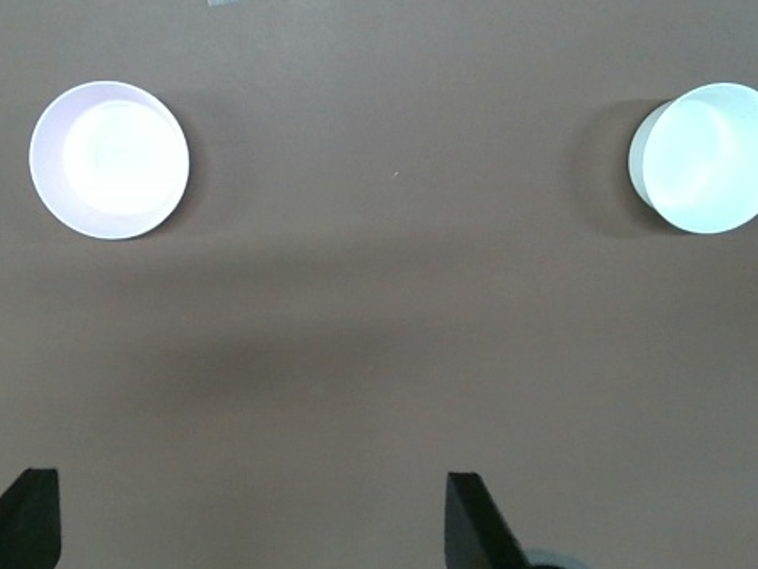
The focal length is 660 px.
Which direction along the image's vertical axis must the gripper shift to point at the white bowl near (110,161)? Up
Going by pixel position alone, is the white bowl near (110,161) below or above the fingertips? Above
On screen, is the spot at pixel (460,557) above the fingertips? No
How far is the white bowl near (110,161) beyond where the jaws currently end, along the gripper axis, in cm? 38.2 centimetres
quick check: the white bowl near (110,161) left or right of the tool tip Left
